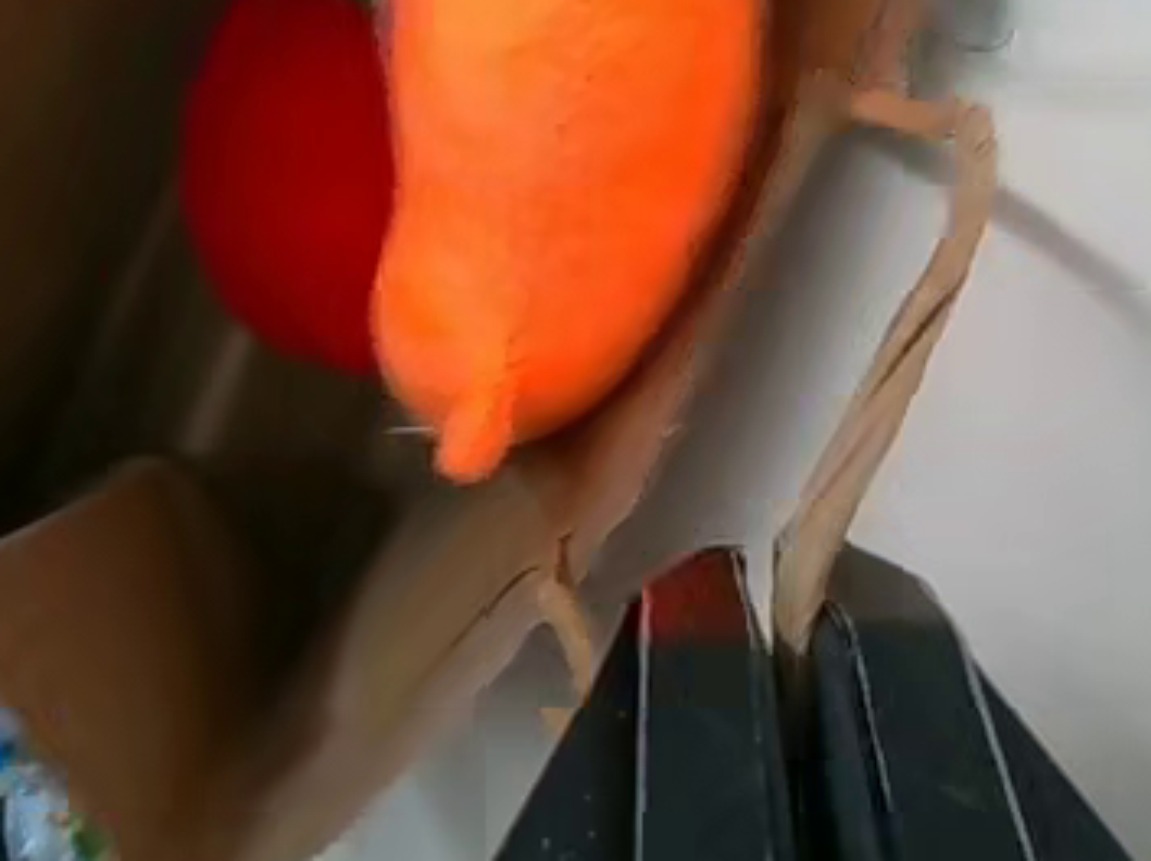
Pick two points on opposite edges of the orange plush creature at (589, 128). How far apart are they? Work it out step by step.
Physical size ≈ 4.7 cm
Edge pixels: (391, 122), (749, 133)
Size in pixels = √((749 - 391)² + (133 - 122)²) = 358 px
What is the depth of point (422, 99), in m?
0.163
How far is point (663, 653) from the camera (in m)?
0.075
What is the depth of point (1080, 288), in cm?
15.9
